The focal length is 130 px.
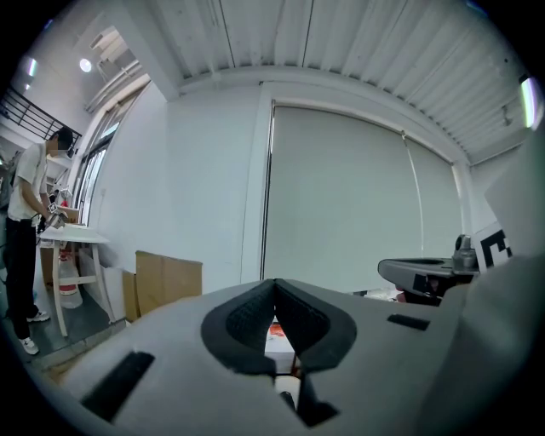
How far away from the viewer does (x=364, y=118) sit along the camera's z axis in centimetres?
104.7

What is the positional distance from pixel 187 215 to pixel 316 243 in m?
0.95

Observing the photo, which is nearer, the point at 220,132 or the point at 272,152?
the point at 220,132

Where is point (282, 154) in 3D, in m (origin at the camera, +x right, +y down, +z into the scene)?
(0.078, -0.543, 1.031)

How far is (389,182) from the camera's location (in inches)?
39.80

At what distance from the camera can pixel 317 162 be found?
3.361 feet

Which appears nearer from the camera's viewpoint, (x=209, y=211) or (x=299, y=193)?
(x=209, y=211)

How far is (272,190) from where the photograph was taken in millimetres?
995

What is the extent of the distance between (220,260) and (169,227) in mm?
447

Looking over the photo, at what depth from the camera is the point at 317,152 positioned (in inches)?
40.71

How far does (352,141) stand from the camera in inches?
41.29

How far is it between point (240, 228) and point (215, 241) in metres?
0.18

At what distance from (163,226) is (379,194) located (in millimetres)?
1829

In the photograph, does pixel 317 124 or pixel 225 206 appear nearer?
pixel 225 206

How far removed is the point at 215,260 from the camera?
747mm

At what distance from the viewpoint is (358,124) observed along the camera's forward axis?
1.07 meters

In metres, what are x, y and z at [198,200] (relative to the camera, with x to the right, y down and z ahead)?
(-0.501, -0.117, 0.792)
